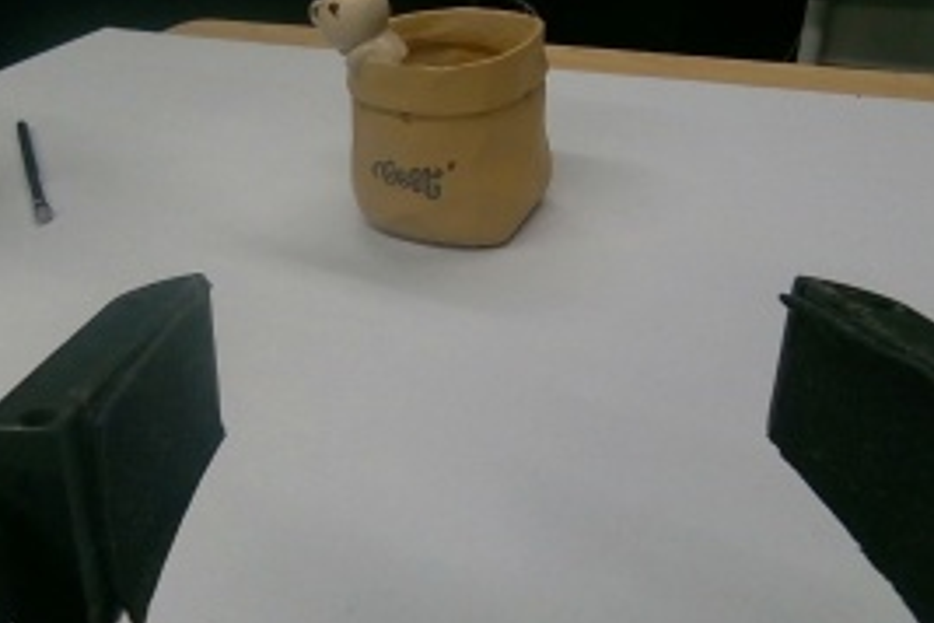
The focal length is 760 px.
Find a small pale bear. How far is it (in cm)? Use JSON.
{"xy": [351, 12], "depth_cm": 27.3}
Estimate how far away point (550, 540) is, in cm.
19.3
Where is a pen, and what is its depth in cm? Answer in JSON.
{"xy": [26, 141], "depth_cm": 45.5}
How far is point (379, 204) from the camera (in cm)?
31.4
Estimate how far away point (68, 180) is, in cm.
41.7
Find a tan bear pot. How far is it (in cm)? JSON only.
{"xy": [453, 162], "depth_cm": 28.5}
